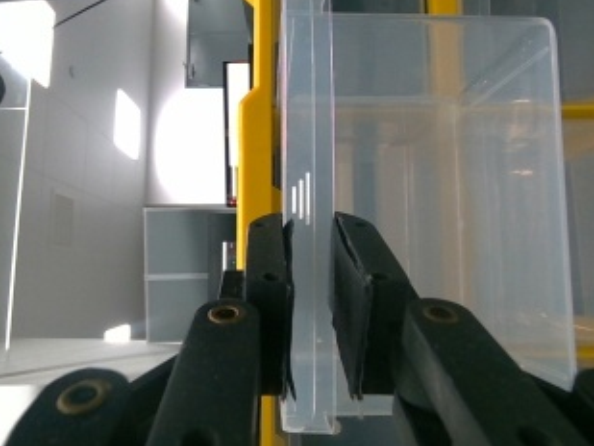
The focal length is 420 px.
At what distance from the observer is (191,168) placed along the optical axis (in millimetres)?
4038

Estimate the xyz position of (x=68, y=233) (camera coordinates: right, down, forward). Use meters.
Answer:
(-1.614, 0.074, 2.816)

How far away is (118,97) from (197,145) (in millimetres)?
843

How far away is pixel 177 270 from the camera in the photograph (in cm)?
200.4

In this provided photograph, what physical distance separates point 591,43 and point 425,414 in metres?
0.237

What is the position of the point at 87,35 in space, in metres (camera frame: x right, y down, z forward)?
(-1.665, -1.492, 3.182)

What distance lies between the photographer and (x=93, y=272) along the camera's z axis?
3051 millimetres

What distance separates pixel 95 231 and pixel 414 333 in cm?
343.9

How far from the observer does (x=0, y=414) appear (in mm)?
1256

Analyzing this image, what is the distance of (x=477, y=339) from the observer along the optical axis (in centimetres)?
6.9

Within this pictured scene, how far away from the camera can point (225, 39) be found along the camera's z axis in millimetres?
4170

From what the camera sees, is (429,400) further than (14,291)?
No

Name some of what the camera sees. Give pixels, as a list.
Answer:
- clear drawer [454, 187]

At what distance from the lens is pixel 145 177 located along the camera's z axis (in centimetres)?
399.9

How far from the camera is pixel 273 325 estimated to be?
8.0 centimetres

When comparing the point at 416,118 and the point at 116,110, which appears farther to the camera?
the point at 116,110

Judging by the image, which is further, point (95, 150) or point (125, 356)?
point (95, 150)

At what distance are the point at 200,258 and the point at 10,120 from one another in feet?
4.629
